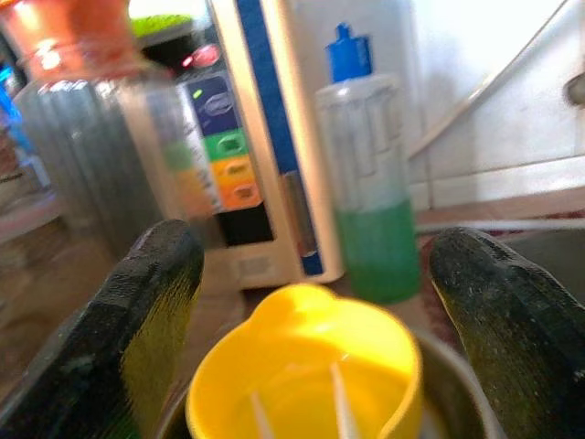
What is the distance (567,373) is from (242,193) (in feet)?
0.828

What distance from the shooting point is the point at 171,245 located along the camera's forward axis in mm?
84

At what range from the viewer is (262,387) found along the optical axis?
0.198 meters

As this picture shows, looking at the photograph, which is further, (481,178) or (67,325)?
(481,178)

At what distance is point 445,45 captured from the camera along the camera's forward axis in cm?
40.0

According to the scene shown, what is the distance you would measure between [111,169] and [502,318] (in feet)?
0.746

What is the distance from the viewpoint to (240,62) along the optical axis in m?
0.255

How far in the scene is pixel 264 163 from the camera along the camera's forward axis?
0.917ft

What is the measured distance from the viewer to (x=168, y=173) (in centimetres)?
26.1

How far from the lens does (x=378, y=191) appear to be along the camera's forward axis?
10.55 inches

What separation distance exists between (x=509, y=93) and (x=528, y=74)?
2.5 cm

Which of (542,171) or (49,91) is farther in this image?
(542,171)

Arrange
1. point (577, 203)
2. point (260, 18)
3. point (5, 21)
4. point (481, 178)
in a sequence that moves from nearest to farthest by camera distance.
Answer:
point (5, 21) → point (260, 18) → point (577, 203) → point (481, 178)

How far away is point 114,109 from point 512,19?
15.75 inches

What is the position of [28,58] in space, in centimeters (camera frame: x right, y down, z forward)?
(-14.9, -8.9, 20.4)

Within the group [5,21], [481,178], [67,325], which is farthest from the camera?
[481,178]

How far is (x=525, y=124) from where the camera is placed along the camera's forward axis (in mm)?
417

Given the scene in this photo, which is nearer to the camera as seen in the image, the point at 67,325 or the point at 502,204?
the point at 67,325

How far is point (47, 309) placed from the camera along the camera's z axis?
0.737 feet

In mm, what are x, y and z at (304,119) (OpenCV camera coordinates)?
(7, -71, 266)

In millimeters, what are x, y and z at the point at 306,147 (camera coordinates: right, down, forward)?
(9, -52, 272)

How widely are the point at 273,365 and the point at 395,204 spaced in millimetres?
144

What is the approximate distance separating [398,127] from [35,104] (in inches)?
8.95
